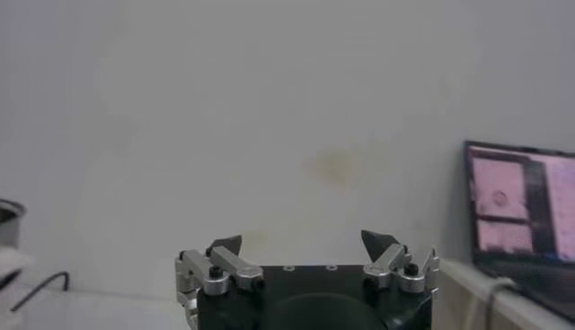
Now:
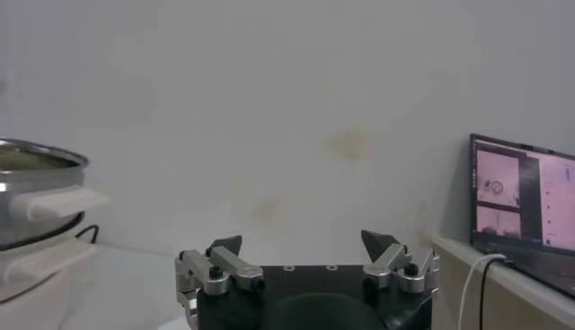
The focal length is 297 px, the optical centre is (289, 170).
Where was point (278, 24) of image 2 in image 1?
[244, 44]
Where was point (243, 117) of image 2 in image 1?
[214, 144]
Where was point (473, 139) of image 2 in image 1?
[468, 146]
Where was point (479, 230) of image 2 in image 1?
[482, 247]
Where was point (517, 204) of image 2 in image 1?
[524, 216]
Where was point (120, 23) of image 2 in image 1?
[82, 58]
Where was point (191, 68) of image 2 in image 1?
[157, 97]
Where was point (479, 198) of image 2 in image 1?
[479, 212]
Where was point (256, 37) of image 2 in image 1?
[222, 59]
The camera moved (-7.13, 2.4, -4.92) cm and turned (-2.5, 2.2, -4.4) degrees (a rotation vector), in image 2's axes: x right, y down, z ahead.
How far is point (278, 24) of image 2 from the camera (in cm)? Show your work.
In image 1: (244, 44)
Lens distortion: small
Corrected for the turn = (244, 44) rotated by (2.5, -2.2, 4.4) degrees = (242, 24)
Disparity in x = 242 − 278 = -36 px
Pixels from centre = 242 − 289 = -47 px
Depth = (focal length × move right − pixels from centre × move ahead) / disparity = (297 × (-7.13) − (-47) × (-4.92)) / (-36) = (-2117.61 − 231.24) / (-36) = -2348.85 / (-36) = 65.2 cm
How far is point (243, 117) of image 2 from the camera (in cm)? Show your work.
In image 1: (214, 144)
Lens distortion: small
Corrected for the turn = (214, 144) rotated by (2.5, -2.2, 4.4) degrees = (204, 124)
Disparity in x = 204 − 243 = -39 px
Pixels from centre = 204 − 289 = -85 px
Depth = (focal length × move right − pixels from centre × move ahead) / disparity = (297 × (-7.13) − (-85) × (-4.92)) / (-39) = (-2117.61 − 418.2) / (-39) = -2535.81 / (-39) = 65.0 cm
